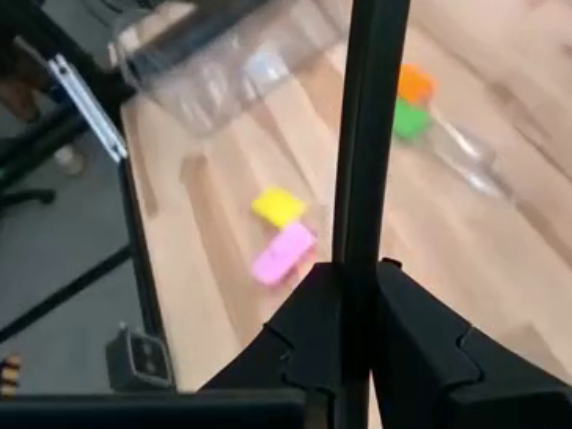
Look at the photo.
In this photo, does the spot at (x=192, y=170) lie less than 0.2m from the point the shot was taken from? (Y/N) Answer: N
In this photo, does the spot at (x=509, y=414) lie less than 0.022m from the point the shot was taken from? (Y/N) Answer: N
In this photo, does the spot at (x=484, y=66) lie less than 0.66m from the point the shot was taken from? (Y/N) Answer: Y
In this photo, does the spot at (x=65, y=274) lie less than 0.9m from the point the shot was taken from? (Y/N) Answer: N
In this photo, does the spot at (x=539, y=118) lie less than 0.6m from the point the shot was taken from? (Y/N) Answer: Y
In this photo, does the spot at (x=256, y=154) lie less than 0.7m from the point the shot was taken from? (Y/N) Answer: Y
